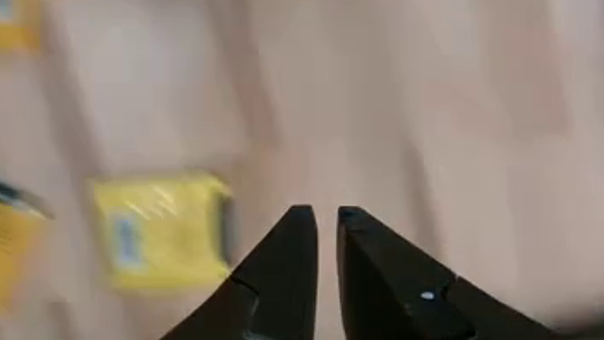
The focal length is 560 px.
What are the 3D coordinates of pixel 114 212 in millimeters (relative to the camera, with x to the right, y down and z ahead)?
(-106, 24, 313)

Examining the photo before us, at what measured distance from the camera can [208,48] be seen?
0.985 feet

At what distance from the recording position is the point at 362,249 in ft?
0.291

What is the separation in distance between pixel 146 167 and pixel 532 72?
224 mm

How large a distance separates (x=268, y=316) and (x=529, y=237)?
1.000 feet

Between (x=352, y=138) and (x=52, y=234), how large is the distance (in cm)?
17.9

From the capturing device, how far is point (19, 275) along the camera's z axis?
1.041 feet

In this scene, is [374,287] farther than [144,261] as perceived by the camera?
No

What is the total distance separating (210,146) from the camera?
0.311 m

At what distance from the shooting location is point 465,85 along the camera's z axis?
315 millimetres

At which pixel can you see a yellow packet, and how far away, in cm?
(162, 230), 31.5 cm

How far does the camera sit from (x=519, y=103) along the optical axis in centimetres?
31.9

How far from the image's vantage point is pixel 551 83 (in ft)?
1.044

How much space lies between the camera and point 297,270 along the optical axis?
78 mm

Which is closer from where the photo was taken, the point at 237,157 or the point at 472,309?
the point at 472,309

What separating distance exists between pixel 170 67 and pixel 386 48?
0.119m

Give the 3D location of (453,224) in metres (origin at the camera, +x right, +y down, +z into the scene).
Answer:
(0.088, 0.031, 0.330)

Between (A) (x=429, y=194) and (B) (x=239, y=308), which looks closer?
(B) (x=239, y=308)
